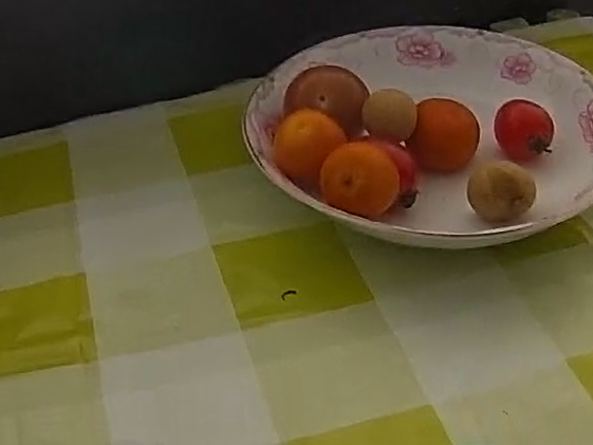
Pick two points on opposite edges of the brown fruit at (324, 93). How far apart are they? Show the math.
True span: about 3.5 cm
Edges: (292, 81), (362, 108)
Span in the image = sqrt((362 - 292)^2 + (108 - 81)^2) = 75 px
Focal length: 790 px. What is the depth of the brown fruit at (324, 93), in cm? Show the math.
Depth = focal length * true span / span in the image = 790 * 3.5 / 75 = 36.9 cm
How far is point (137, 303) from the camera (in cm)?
32.2
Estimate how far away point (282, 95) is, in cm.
38.4
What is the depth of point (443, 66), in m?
0.405
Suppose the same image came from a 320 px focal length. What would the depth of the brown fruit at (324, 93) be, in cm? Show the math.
Depth = focal length * true span / span in the image = 320 * 3.5 / 75 = 14.9 cm
